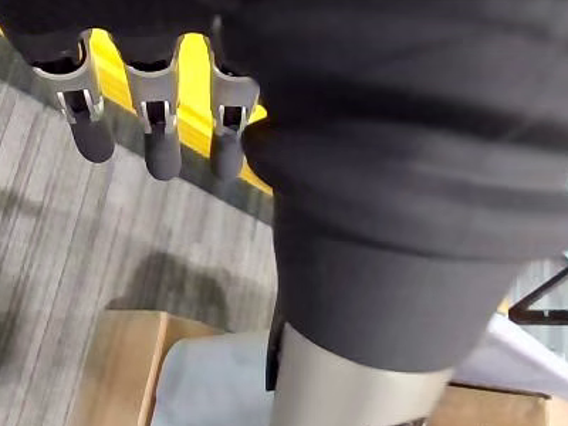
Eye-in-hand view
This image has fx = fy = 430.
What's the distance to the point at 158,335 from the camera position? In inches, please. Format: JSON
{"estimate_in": 19.9}
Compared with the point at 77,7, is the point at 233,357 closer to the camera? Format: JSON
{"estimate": false}
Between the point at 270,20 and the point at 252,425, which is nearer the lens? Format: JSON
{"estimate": "point at 270,20"}
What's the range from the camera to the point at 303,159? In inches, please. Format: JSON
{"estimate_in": 2.5}
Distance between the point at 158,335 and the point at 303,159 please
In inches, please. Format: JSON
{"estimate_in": 19.4}
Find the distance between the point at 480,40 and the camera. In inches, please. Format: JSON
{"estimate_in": 2.1}
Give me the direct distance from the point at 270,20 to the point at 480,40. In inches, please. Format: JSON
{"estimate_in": 1.0}
